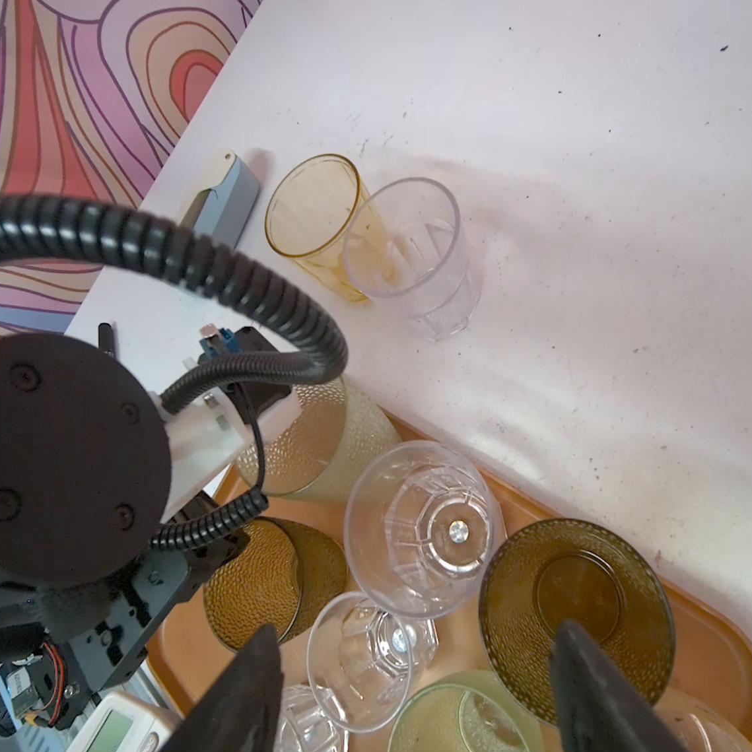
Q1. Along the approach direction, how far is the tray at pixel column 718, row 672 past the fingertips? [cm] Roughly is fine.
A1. 8 cm

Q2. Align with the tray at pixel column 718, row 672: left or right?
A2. Right

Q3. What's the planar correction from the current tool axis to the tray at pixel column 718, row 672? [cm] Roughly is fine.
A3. 17 cm right and 14 cm down

